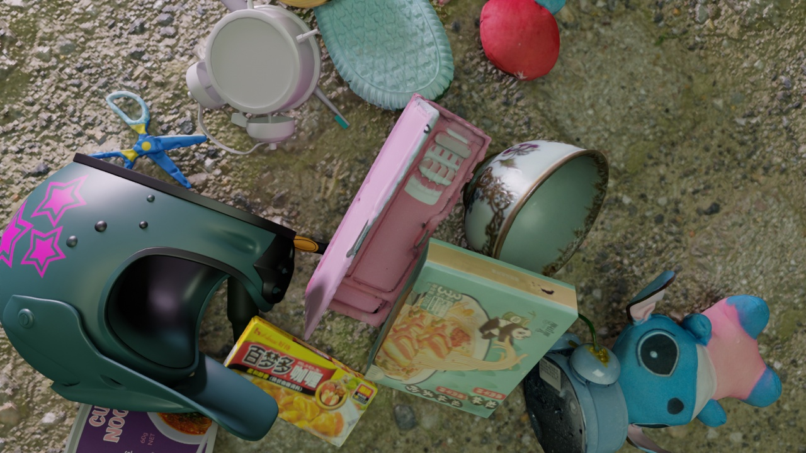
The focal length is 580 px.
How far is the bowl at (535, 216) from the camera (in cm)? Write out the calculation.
Opposite edges: (462, 202), (603, 202)
Real size ≈ 14.2 cm
Size in the image = 603 − 462 = 141 px
Depth = focal length × real size / size in the image = 580 × 14.2 / 141 = 58.4 cm
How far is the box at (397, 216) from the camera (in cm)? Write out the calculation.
Opposite edges: (444, 107), (305, 339)
Real size ≈ 25.1 cm
Size in the image = √((444 − 305)² + (339 − 107)²) = 270 px
Depth = focal length × real size / size in the image = 580 × 25.1 / 270 = 53.9 cm
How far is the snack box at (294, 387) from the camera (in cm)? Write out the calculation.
Opposite edges: (235, 344), (359, 419)
Real size ≈ 15.0 cm
Size in the image = √((359 − 235)² + (419 − 344)²) = 145 px
Depth = focal length × real size / size in the image = 580 × 15.0 / 145 = 60.0 cm
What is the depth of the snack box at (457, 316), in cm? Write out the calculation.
Opposite edges: (365, 377), (574, 288)
Real size ≈ 22.1 cm
Size in the image = √((574 − 365)² + (377 − 288)²) = 227 px
Depth = focal length × real size / size in the image = 580 × 22.1 / 227 = 56.5 cm
